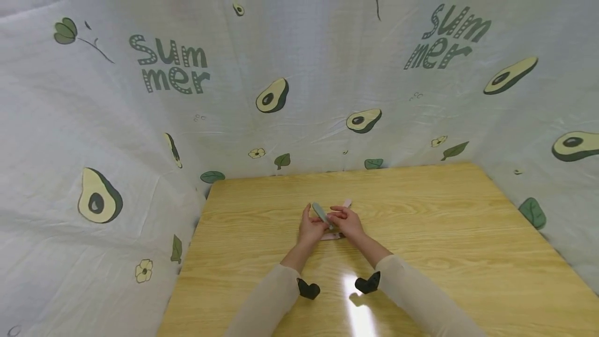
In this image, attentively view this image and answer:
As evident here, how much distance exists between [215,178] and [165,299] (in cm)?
44.2

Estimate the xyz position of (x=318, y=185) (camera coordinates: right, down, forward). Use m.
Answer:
(0.072, 0.070, 0.785)

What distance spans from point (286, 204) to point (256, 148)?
23.4 cm

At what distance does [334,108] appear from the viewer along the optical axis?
23.47 inches

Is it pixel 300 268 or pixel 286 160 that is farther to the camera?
pixel 286 160

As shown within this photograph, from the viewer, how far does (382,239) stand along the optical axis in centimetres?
61.3

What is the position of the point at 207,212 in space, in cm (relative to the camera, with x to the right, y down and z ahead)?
(-31.7, 16.8, 74.5)

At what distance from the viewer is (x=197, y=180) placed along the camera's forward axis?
0.74 metres

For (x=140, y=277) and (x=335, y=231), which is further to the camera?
(x=335, y=231)

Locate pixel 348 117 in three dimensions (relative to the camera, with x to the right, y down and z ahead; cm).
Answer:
(14.5, -16.6, 62.3)

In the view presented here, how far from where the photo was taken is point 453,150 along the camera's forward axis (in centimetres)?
74.9

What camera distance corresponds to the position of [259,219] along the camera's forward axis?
0.70m

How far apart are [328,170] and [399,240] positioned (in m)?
0.36

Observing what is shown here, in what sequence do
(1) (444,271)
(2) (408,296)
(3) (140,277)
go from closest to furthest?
(2) (408,296) → (3) (140,277) → (1) (444,271)

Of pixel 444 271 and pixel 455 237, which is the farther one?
pixel 455 237

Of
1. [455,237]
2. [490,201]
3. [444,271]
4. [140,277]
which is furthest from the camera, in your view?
[490,201]

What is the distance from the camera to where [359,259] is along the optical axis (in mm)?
577

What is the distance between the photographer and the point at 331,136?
0.68 metres

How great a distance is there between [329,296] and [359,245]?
0.523 ft

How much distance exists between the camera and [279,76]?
0.52 metres

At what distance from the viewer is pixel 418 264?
1.817 feet

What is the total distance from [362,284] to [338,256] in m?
0.14

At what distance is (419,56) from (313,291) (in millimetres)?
619
